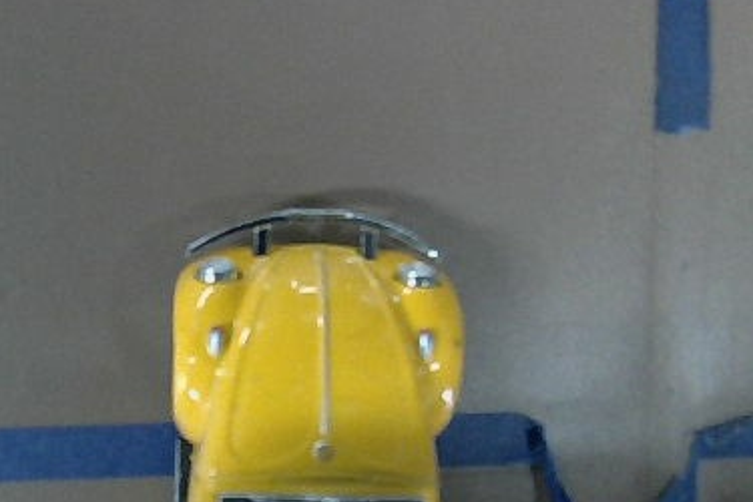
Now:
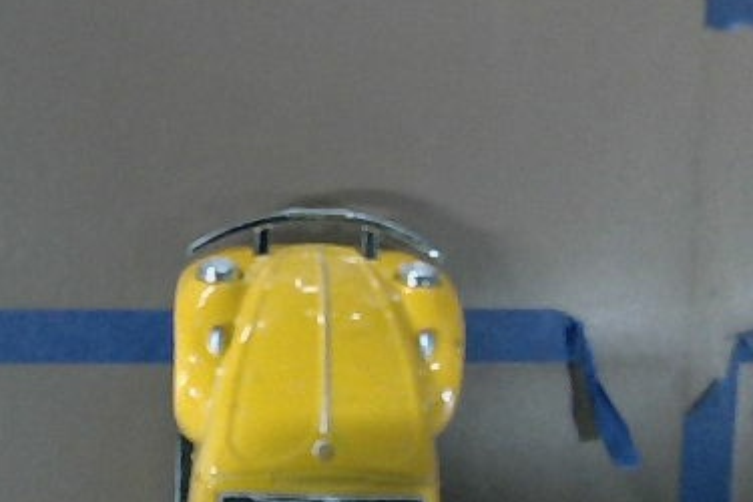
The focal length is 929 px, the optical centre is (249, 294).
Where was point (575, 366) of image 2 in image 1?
[537, 468]
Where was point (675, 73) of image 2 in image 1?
[627, 178]
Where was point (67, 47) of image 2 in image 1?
[24, 168]
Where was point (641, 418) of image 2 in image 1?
out of view
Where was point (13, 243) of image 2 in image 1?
out of view
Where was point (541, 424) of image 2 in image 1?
out of view
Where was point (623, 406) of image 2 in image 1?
out of view
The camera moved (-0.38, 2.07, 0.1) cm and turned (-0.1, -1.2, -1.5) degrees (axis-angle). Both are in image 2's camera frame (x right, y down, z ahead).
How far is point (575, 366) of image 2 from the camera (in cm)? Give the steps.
Match in image 1: (537, 468)
Lens distortion: small
With the camera's turn undone = (537, 468) rotated by (0.1, 1.2, 1.5) degrees = (554, 475)
Disparity in y = 475 - 366 = 109 px
Pixels from centre = 475 - 294 = 181 px
Depth = (focal length * move down - pixels from centre * move ahead) / disparity = (929 * 2.07 - 181 * 0.1) / 109 = (1923.03 - 18.1) / 109 = 1904.93 / 109 = 17.5 cm
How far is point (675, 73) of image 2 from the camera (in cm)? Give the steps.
Match in image 1: (627, 178)
Lens distortion: small
With the camera's turn undone = (627, 178) rotated by (0.1, 1.2, 1.5) degrees = (653, 186)
Disparity in y = 186 - 73 = 113 px
Pixels from centre = 186 - 294 = -108 px
Depth = (focal length * move down - pixels from centre * move ahead) / disparity = (929 * 2.07 - (-108) * 0.1) / 113 = (1923.03 - (-10.8)) / 113 = 1933.83 / 113 = 17.1 cm
